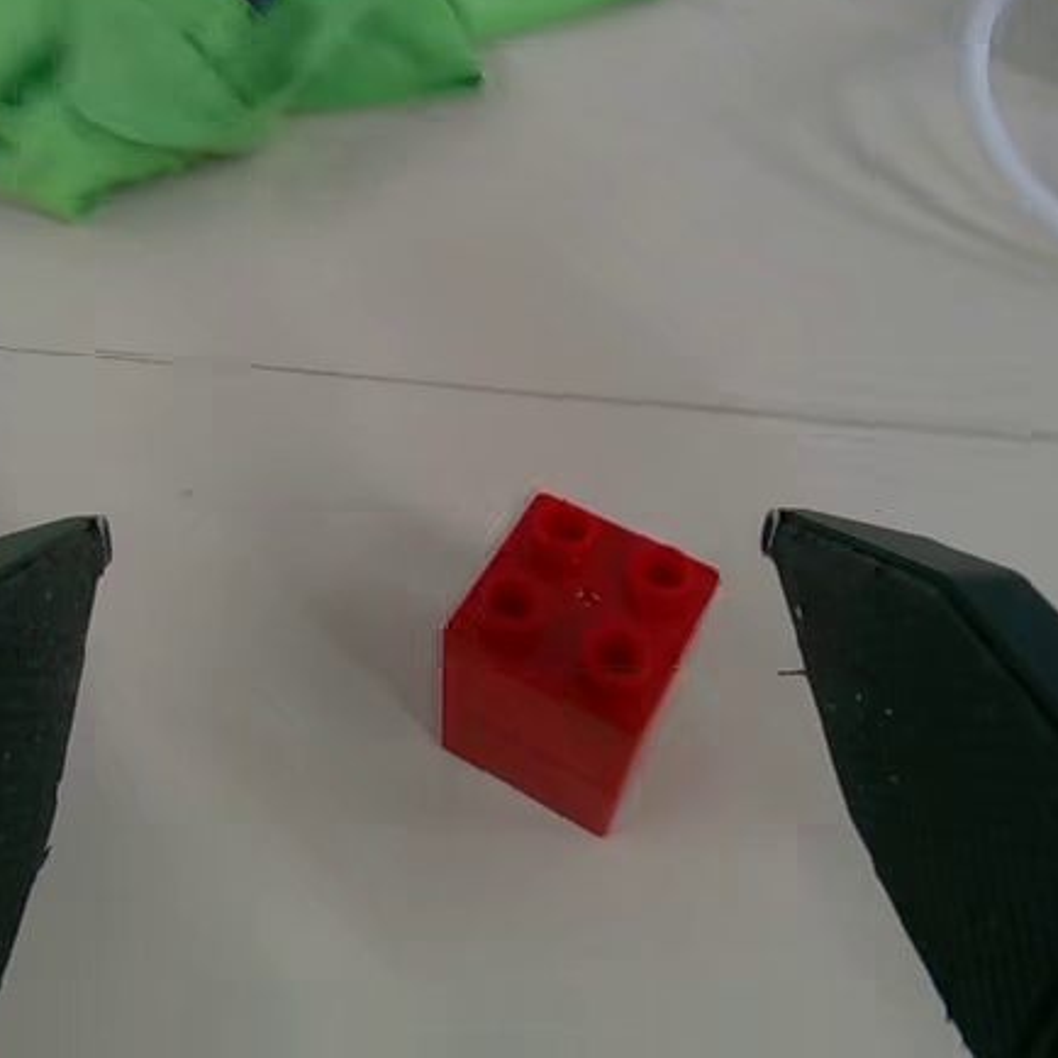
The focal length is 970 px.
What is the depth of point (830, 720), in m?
0.091
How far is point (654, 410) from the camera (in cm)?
21.5
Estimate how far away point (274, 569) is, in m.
0.192
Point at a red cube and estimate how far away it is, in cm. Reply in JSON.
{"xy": [578, 652], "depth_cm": 13.7}
